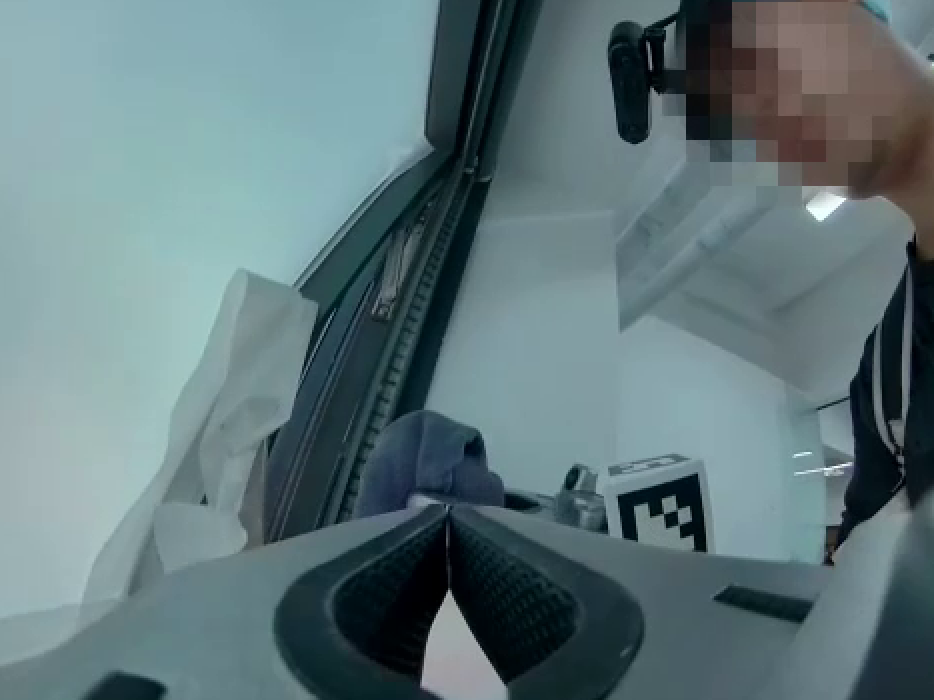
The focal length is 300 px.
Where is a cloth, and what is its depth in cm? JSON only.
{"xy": [425, 463], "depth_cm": 20.2}
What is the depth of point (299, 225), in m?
0.28
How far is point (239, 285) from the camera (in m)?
0.22
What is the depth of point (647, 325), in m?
1.78
